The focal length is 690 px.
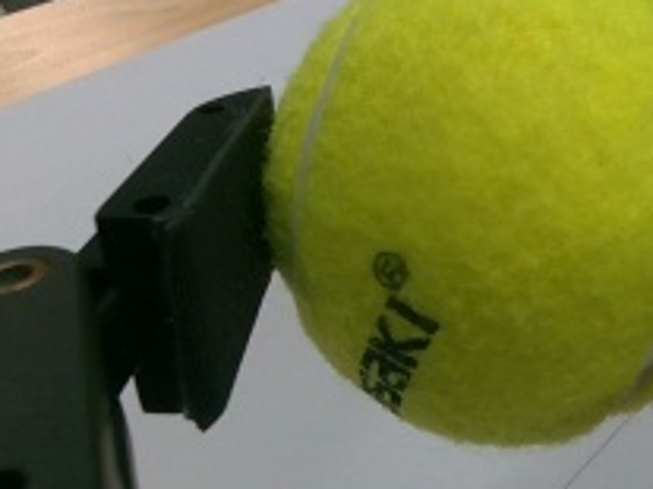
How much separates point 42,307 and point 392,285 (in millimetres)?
35

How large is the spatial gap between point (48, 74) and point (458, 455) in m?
0.310

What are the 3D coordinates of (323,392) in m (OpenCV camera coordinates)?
(0.000, 0.055, 0.263)

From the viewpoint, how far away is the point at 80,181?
0.332 meters

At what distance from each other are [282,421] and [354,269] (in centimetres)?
19.9

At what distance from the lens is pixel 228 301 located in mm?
88

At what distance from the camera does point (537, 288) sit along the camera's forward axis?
0.061 m

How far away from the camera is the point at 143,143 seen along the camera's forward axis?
13.54 inches

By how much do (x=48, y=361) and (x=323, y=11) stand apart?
0.375 metres

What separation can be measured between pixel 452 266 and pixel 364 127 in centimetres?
1.6

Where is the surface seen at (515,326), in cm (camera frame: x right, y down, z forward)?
(1.8, 0.8, 6.3)

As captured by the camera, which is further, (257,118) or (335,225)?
(257,118)

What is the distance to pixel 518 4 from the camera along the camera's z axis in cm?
6.1

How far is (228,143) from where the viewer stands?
0.088 m

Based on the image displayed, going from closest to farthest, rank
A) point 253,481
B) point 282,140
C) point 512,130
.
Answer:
point 512,130 < point 282,140 < point 253,481

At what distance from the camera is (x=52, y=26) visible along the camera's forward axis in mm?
436

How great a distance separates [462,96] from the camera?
0.196 ft

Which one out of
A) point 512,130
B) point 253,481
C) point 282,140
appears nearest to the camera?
point 512,130

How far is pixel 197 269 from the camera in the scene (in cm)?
7.8

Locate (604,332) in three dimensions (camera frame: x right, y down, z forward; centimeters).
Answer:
(2.6, 0.9, 6.3)

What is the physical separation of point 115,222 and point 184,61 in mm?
325

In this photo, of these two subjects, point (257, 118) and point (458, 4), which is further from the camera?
point (257, 118)
